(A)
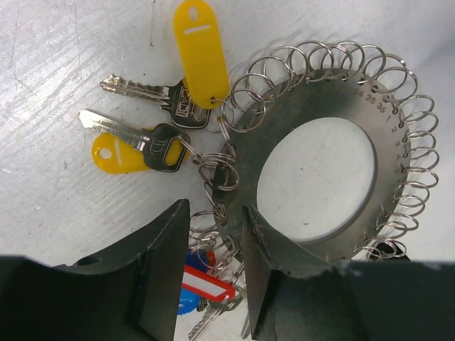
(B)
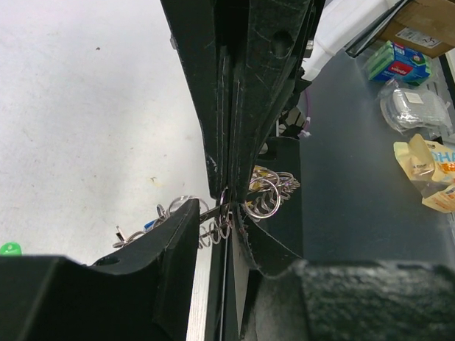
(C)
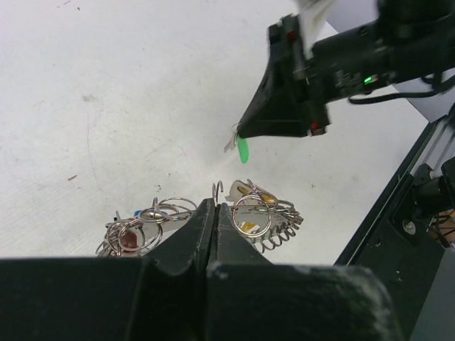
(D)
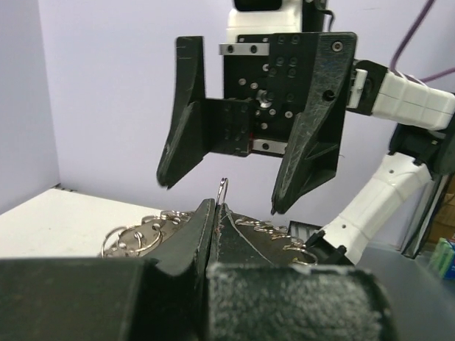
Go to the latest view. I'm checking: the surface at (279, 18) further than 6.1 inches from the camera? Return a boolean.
True
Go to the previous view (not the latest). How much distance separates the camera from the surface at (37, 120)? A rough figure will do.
15 inches.
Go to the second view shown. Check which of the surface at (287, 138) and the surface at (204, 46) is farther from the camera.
The surface at (287, 138).
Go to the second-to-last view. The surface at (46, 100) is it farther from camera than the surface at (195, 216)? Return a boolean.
True
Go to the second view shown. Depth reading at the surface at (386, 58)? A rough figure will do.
27 inches.
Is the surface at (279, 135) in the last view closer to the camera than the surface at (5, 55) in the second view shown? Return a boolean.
True
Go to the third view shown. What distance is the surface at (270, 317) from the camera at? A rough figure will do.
1 inch.
